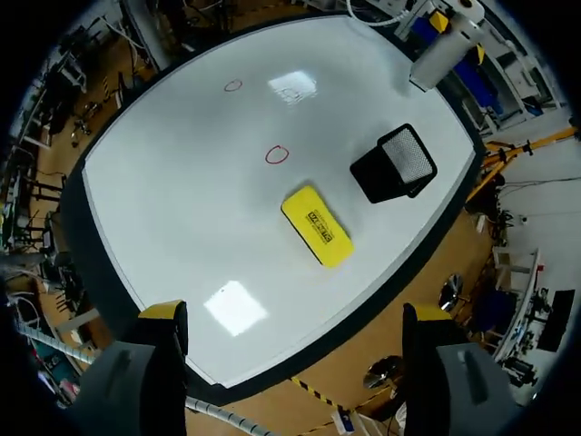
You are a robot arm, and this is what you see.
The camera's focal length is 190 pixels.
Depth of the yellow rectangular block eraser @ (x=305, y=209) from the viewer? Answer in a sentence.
From where the picture was taken, the yellow rectangular block eraser @ (x=305, y=209) is about 9.8 inches away.

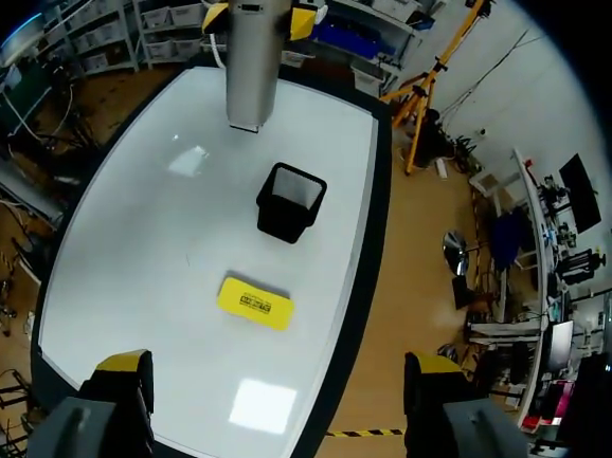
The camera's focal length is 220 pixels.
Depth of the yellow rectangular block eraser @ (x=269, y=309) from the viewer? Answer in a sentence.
From where the picture was taken, the yellow rectangular block eraser @ (x=269, y=309) is about 12.5 inches away.

